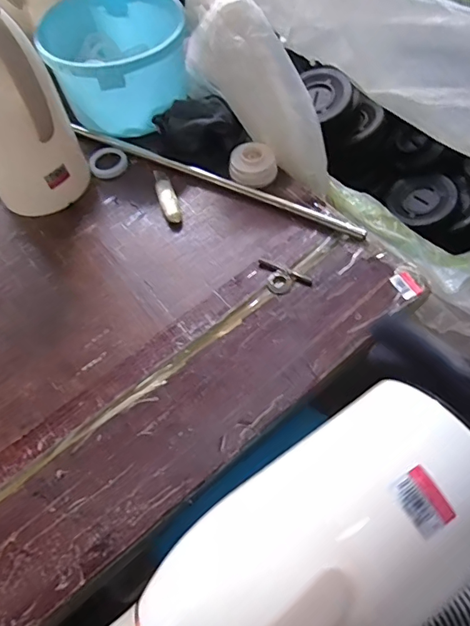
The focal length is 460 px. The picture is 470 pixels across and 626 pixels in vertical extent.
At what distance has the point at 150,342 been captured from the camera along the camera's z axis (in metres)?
0.533

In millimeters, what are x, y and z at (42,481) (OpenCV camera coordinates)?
(-193, 169, 459)

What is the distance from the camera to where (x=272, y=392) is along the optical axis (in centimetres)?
49.9

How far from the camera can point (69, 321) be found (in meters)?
0.554

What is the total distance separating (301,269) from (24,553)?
1.398 ft

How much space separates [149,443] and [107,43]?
0.640 metres

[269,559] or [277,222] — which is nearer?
[269,559]

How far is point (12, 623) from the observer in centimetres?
39.7

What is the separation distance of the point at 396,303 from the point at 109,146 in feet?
1.574

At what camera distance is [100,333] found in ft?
1.782

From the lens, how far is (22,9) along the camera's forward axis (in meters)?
0.727

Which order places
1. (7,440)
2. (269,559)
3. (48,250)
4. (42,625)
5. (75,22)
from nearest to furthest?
(269,559)
(42,625)
(7,440)
(48,250)
(75,22)

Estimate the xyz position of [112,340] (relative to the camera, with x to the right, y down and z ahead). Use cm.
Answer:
(-14.4, 3.2, 53.9)

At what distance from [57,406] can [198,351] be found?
0.540 feet

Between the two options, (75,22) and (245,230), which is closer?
(245,230)

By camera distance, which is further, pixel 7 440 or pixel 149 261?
pixel 149 261

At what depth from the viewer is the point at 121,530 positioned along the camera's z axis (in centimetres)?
43.3

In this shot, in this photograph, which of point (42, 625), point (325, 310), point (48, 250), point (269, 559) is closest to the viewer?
point (269, 559)

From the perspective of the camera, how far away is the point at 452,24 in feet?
1.829

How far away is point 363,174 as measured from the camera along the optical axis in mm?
873

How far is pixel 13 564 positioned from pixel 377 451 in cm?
34.8

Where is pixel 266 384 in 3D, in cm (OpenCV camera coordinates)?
(3.5, 7.9, 50.3)

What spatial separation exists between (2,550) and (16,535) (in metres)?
0.017
